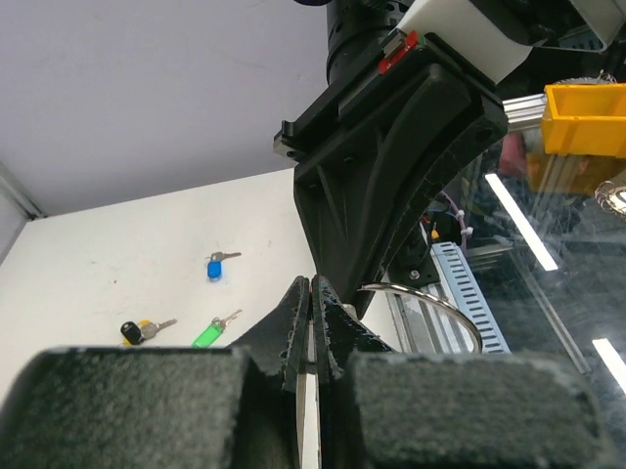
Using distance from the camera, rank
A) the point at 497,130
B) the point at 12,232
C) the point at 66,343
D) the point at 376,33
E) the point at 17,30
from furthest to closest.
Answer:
the point at 12,232, the point at 17,30, the point at 66,343, the point at 376,33, the point at 497,130

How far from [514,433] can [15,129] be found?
3.128 ft

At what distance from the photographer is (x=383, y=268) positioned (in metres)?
0.20

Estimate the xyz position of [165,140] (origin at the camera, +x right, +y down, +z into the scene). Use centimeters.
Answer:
(-30.3, -20.2, 78.3)

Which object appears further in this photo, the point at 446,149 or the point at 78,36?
the point at 78,36

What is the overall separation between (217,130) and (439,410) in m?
0.81

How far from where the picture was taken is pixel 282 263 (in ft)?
2.05

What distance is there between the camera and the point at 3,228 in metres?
0.79

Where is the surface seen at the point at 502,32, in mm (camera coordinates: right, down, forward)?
(75, -82, 151)

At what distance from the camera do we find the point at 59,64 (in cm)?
66.3

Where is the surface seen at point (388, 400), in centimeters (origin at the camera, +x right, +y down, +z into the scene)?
(0.6, 1.4, 3.2)

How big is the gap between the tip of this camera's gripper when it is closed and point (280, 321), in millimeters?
53

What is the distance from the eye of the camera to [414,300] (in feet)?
1.78

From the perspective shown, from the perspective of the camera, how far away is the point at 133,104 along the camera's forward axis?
72.5cm

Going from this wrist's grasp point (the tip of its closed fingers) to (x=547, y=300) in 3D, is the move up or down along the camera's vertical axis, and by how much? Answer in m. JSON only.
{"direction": "down", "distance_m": 0.065}

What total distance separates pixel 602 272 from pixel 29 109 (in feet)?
3.25

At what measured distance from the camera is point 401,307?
21.20 inches

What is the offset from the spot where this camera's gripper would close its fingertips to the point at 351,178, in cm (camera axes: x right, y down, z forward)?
(1.9, -4.9, 4.7)

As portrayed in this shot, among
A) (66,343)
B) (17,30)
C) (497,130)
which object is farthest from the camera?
(17,30)

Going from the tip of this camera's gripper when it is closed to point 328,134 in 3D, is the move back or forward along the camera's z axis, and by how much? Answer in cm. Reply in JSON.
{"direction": "forward", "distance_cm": 5.2}

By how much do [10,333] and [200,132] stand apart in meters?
0.48

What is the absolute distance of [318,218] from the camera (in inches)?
8.36

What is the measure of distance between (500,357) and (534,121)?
89.1 cm

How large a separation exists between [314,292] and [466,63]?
0.12 metres

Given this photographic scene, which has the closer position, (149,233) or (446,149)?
(446,149)

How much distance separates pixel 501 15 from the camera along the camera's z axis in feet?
0.48
